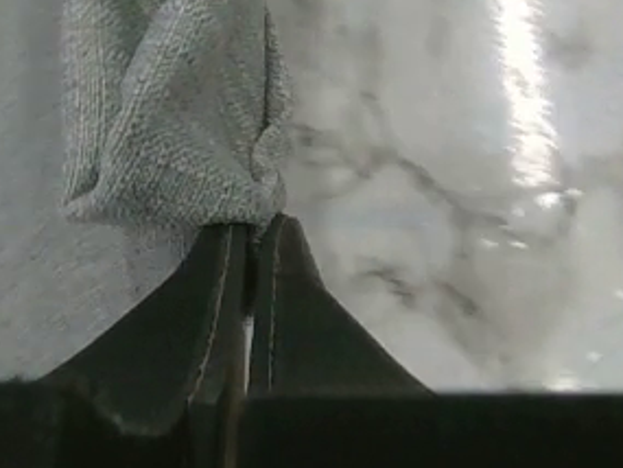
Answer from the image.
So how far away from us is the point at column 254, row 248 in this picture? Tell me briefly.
From the viewpoint of this photo, the point at column 254, row 248 is 126 mm away.
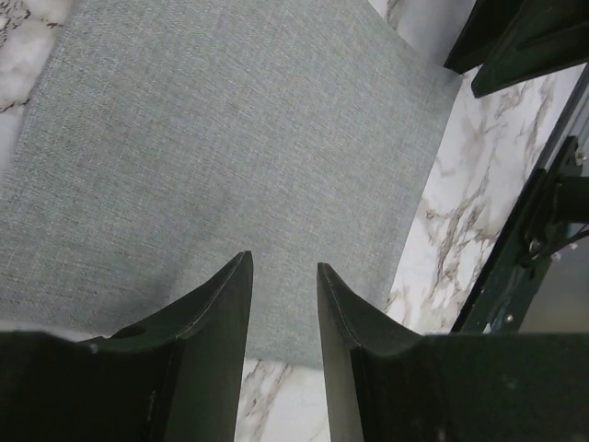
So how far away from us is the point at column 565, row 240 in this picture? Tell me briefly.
From the viewpoint of this photo, the point at column 565, row 240 is 509 mm away.
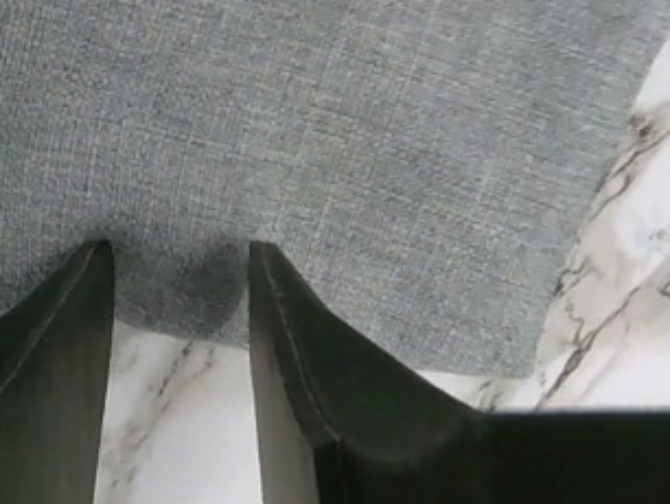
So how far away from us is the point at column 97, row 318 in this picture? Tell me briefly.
From the viewpoint of this photo, the point at column 97, row 318 is 142 mm away.
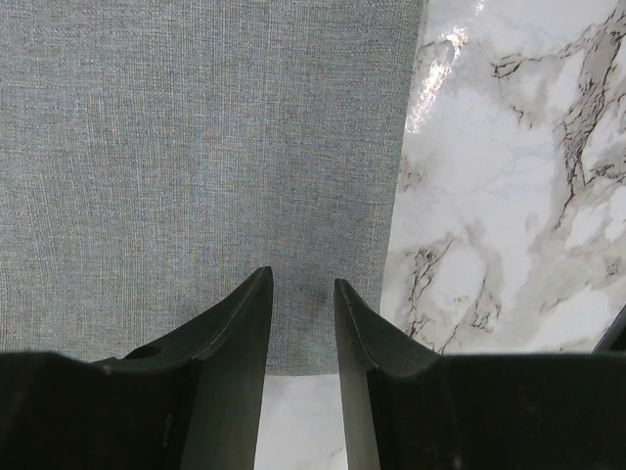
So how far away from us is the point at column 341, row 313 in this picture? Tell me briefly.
From the viewpoint of this photo, the point at column 341, row 313 is 105 mm away.
